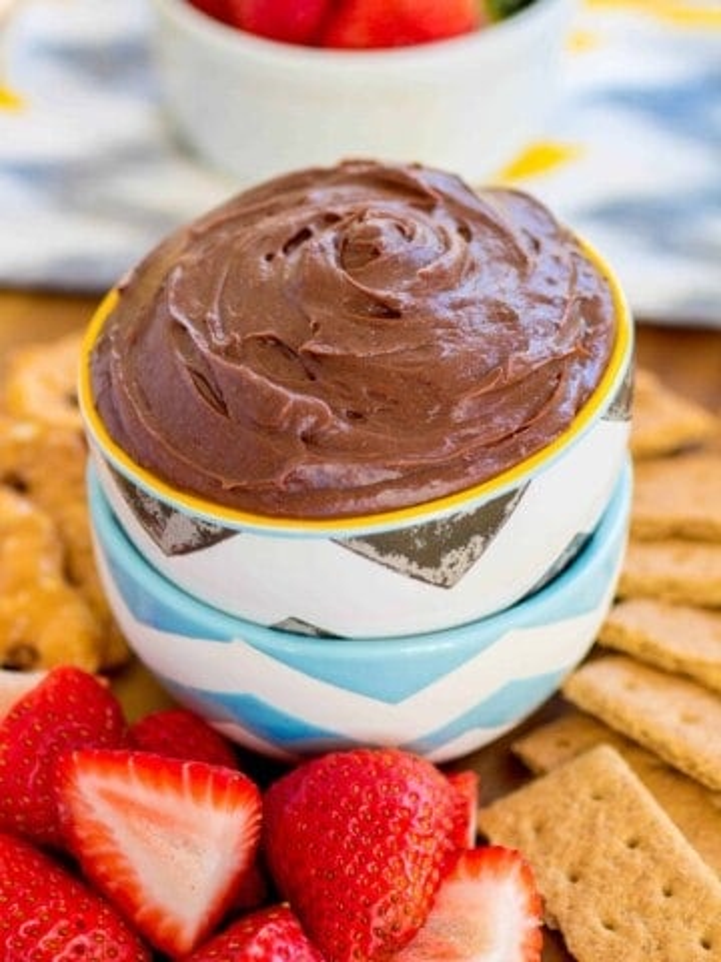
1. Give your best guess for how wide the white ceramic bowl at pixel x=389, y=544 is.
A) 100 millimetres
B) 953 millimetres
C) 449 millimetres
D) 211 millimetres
A
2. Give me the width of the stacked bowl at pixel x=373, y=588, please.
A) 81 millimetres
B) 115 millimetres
B
